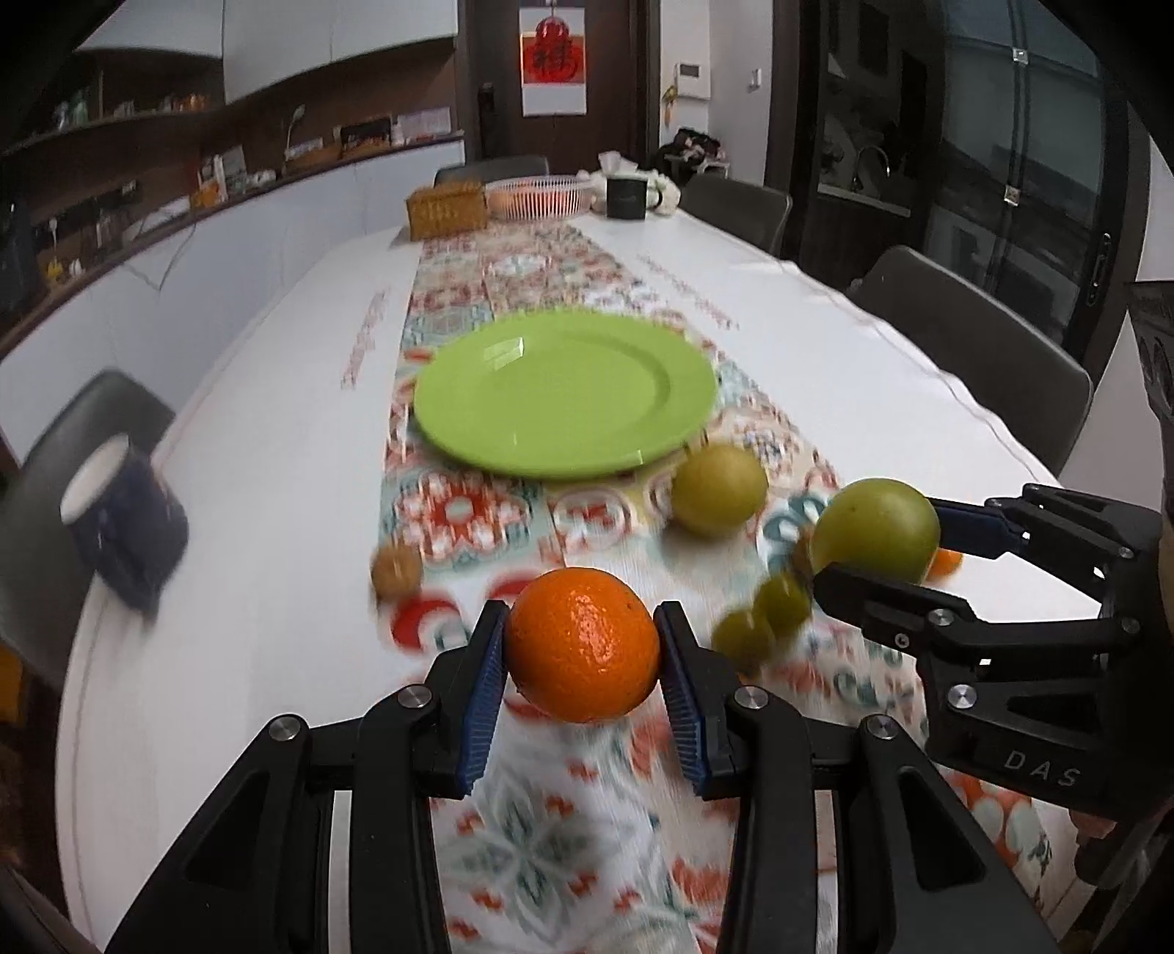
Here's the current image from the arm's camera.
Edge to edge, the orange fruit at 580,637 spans 3.7 cm.
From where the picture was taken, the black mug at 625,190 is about 76.9 cm away.
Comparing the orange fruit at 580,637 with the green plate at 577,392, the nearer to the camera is the orange fruit.
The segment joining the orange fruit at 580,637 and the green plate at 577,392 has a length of 25.6 cm.
